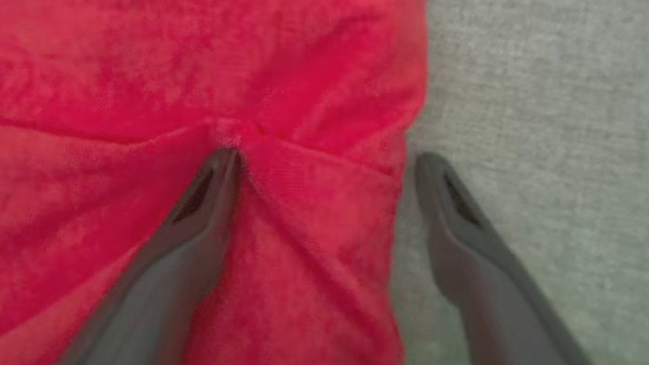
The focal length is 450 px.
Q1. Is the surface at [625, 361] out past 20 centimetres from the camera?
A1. no

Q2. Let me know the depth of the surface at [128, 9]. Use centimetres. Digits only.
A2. 11

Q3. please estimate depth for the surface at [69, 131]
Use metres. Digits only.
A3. 0.10

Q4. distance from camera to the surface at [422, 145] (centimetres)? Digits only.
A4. 10

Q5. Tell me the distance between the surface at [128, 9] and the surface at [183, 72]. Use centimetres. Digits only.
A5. 2

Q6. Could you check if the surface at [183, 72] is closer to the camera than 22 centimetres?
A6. yes

